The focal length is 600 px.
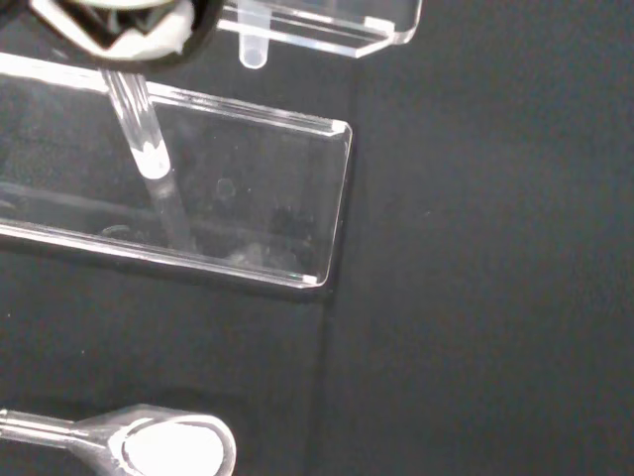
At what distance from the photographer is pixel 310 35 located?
14.3 centimetres

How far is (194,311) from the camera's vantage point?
30.0cm

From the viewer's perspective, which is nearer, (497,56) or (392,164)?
(392,164)

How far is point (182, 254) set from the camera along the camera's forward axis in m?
0.308

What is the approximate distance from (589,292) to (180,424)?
221 millimetres

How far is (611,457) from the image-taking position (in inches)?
11.78

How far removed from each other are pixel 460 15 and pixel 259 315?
0.228 meters

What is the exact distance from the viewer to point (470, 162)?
34.7 cm

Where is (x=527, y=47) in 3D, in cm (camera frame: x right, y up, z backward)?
(12.9, 11.9, -37.8)

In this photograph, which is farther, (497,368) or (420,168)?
(420,168)

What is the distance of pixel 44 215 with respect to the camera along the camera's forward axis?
30.7cm

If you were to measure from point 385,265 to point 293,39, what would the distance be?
0.190m

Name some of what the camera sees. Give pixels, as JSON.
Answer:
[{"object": "short clear stem", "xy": [252, 49]}]

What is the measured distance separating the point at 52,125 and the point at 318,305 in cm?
17.0

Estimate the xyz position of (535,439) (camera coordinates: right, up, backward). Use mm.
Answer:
(105, -98, -298)

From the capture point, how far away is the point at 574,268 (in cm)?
33.1

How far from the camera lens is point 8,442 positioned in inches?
10.70
